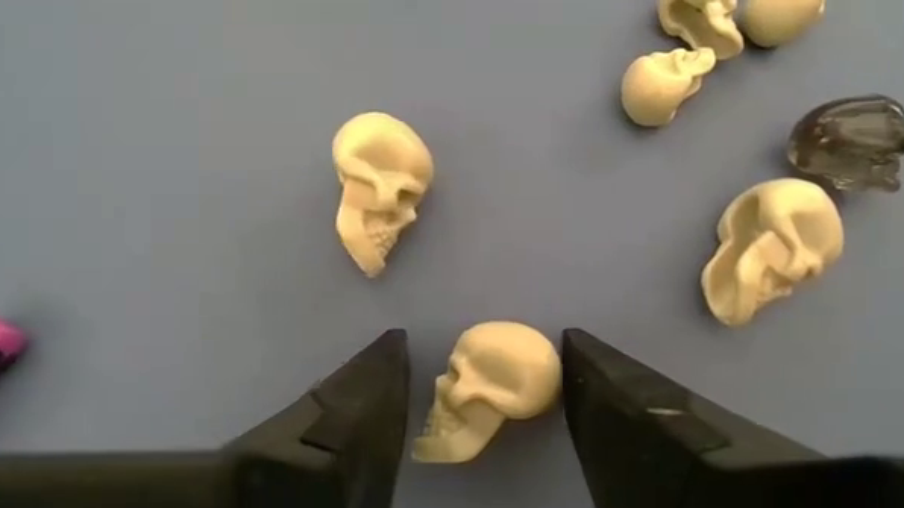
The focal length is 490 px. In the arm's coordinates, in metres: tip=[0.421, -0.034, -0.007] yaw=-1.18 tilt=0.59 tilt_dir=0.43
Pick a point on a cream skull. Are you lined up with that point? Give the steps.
Cream skull: at (487, 385)
Spot straight below the gripper: (486, 354)
Gap right in the picture ≈ -0.001 m
Gap up in the picture ≈ -0.007 m
Picture right, in the arm's axes = (cos(yaw), sin(yaw)) = (cos(-1.18), sin(-1.18)) = (0.381, -0.925)
Picture up, in the arm's axes = (-sin(yaw), cos(yaw)) = (0.925, 0.381)
Move = gap right · picture right + gap up · picture up = -0.001 · (0.381, -0.925) + (-0.007) · (0.925, 0.381) = (-0.007, -0.002) m
Target = tip + move = (0.421, -0.034) + (-0.007, -0.002) = (0.414, -0.036) m
Length of the move = √((-0.007)² + (-0.002)²) = 0.007 m
Lined up (within 0.02 m)? 0.007 < 0.02, so yes
